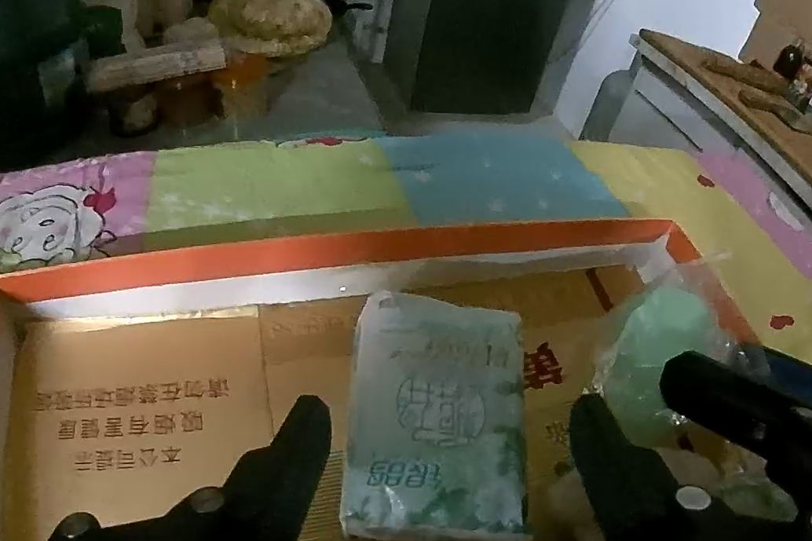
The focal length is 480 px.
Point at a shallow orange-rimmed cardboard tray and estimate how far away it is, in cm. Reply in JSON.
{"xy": [115, 387], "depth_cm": 13.4}
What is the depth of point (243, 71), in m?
0.70
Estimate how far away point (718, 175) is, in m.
0.36
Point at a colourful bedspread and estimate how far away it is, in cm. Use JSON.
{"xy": [155, 188], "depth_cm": 20.7}
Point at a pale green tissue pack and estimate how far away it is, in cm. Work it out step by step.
Pixel: (434, 447)
Endpoints: (349, 413), (523, 425)
Size in pixels = √((523 − 349)² + (425 − 413)²) = 174 px
Physical size ≈ 4.8 cm
Distance = focal length × physical size ÷ size in pixels = 480 × 4.8 ÷ 174 = 13.2 cm
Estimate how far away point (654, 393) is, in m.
0.15
